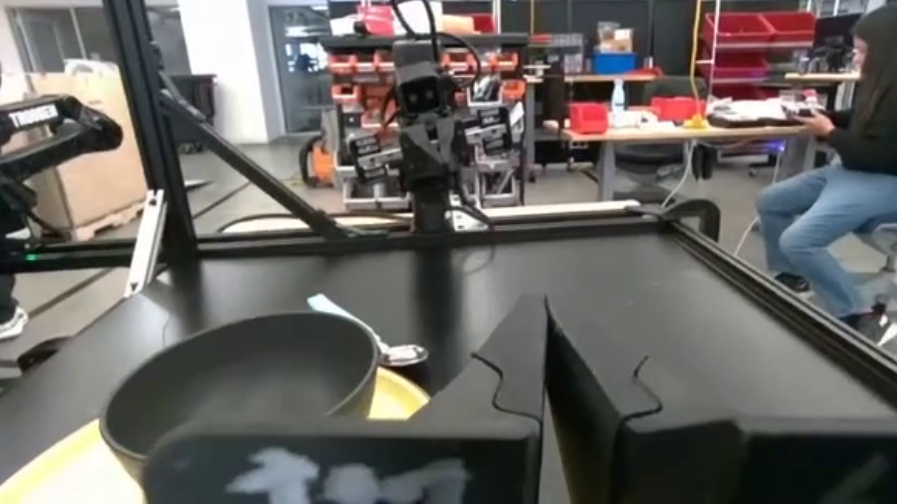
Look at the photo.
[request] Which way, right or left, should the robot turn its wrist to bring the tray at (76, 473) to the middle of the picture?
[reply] left
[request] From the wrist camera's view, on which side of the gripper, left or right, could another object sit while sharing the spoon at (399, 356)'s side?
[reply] left
